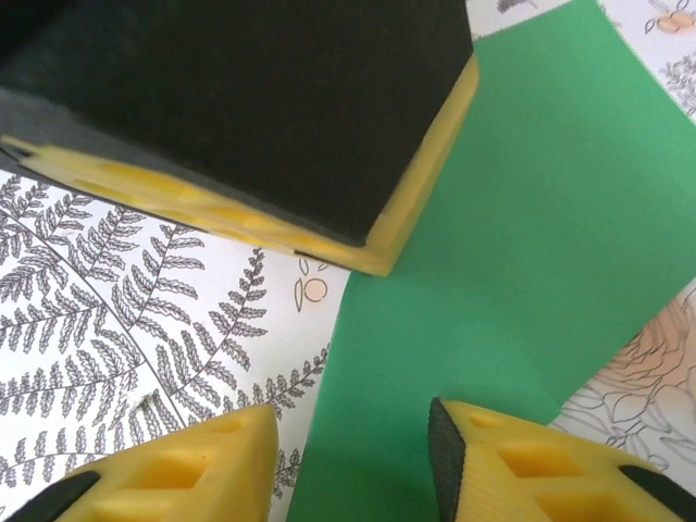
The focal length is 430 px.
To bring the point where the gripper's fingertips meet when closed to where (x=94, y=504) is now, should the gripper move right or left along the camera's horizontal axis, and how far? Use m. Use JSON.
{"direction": "left", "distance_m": 0.035}

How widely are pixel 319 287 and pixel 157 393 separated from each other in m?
0.054

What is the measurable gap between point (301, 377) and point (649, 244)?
0.115 metres

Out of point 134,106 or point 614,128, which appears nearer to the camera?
point 134,106

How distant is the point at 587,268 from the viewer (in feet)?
0.423

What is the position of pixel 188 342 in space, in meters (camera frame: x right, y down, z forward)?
(-0.047, 0.024, 0.124)

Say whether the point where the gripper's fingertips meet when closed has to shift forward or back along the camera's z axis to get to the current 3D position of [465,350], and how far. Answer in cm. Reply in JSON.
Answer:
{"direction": "forward", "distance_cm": 2.6}

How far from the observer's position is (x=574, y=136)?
0.149m

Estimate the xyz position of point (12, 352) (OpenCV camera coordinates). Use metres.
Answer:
(-0.099, 0.027, 0.123)

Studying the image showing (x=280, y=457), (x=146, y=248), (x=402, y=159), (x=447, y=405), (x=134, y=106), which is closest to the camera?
(x=134, y=106)

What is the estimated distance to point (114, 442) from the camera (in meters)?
0.112

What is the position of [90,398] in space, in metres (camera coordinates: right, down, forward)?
(-0.073, 0.038, 0.117)

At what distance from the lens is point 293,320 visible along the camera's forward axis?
12.6 centimetres

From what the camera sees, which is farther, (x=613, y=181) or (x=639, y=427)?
(x=613, y=181)

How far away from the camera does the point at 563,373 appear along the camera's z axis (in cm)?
11.7

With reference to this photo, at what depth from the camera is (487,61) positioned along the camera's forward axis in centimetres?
16.7

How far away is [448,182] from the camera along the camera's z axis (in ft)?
0.467

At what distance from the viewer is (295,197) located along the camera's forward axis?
44 millimetres

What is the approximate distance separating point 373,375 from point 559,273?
0.065m

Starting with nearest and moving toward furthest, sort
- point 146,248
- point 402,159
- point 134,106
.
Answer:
point 134,106 → point 402,159 → point 146,248

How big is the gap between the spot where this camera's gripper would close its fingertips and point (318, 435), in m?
0.023

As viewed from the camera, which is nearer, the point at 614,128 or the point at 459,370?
the point at 459,370

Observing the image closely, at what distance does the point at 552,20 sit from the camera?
0.577ft

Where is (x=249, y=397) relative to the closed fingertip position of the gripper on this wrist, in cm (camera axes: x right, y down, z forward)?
(-2.9, 0.2, 2.3)

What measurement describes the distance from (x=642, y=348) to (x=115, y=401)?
0.149m

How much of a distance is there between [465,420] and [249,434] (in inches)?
1.57

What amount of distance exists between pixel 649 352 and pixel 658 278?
0.024 meters
